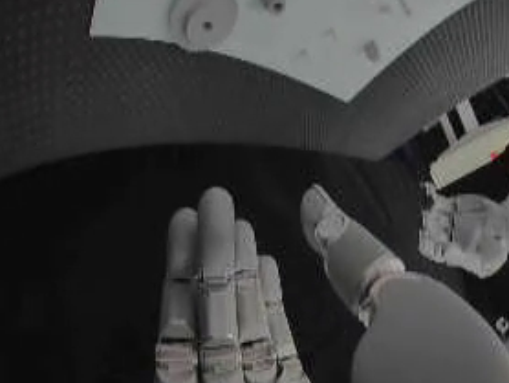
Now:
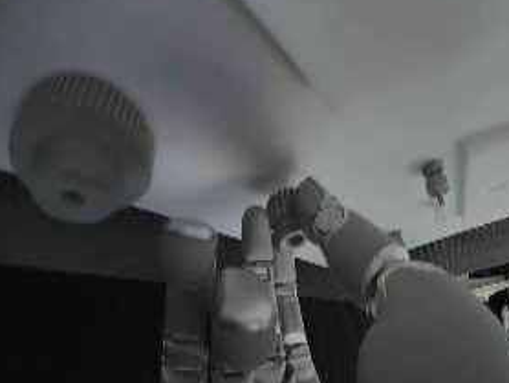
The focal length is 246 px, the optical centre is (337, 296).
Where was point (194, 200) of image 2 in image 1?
[247, 38]
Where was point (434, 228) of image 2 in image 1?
[399, 32]
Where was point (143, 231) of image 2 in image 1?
[214, 78]
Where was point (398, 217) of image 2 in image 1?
[367, 26]
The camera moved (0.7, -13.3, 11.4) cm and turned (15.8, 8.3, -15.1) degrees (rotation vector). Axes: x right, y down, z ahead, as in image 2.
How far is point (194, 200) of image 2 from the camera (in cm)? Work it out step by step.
In image 1: (247, 38)
Lens distortion: too large to triangulate
Depth ~ 12.0 cm
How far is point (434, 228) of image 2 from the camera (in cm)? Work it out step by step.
In image 1: (399, 32)
Lens distortion: too large to triangulate
Depth ~ 23.9 cm
